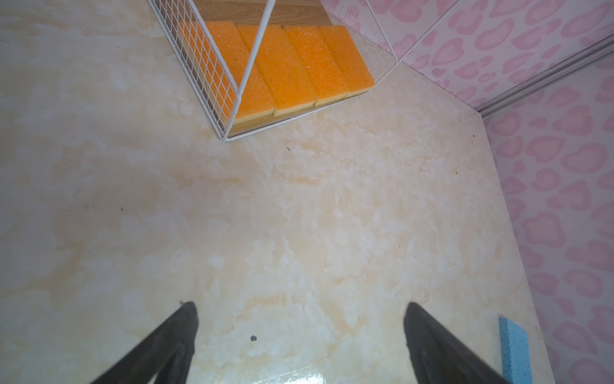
How far does the camera sit from point x=230, y=173, in millimetres?
=> 254 millimetres
How far into the scene is point x=335, y=351, counting from the camera, in millimetres?
=> 258 millimetres
How much distance lies between point x=211, y=120 and point x=349, y=188, point to point, in millimetres?
=> 213 millimetres
Say which is more distant from the camera: point x=387, y=317 or point x=56, y=270.
=> point x=387, y=317
What is the depth value of point x=211, y=120, in millimetres?
=> 253 millimetres
Under 600 millimetres from the camera, point x=372, y=337? Write 1 for yes and 0 for no.
=> 1
How much distance separates the camera from point x=349, y=188, in millimetres?
=> 338 millimetres
